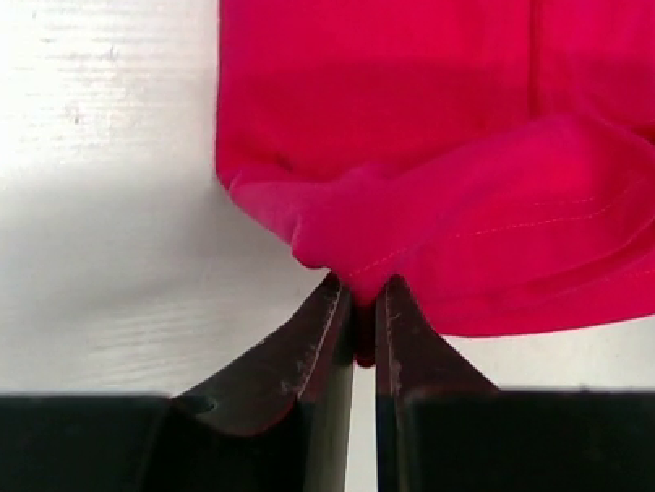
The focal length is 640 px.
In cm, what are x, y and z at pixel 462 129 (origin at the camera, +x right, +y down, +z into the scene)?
(6.0, -5.2, 27.5)

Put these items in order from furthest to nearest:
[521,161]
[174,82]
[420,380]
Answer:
1. [174,82]
2. [521,161]
3. [420,380]

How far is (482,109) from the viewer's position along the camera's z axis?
0.277m

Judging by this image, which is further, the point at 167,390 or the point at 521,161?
the point at 167,390

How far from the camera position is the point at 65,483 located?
0.109ft

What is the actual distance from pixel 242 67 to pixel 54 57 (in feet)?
0.204

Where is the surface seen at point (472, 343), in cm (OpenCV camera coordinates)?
(6.8, 4.5, 29.5)

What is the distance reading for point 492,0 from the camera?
26.9 centimetres

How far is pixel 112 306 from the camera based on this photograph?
0.756ft

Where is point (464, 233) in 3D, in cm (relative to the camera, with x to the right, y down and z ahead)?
(3.9, -0.4, 17.5)

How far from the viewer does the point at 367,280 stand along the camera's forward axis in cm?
13.3

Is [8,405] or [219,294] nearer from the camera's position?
[8,405]

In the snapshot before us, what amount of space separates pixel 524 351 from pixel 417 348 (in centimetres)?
23.1

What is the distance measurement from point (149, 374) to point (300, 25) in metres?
0.141

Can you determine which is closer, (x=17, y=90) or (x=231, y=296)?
(x=17, y=90)

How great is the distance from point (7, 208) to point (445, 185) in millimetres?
143

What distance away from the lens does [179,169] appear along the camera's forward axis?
0.764 feet

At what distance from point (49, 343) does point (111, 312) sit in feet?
0.070

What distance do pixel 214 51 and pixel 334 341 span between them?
0.525 ft

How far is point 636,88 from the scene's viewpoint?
1.024ft

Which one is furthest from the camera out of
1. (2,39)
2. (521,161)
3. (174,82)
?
(174,82)

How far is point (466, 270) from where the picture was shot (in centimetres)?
17.2

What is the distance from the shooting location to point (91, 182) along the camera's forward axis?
22.2cm
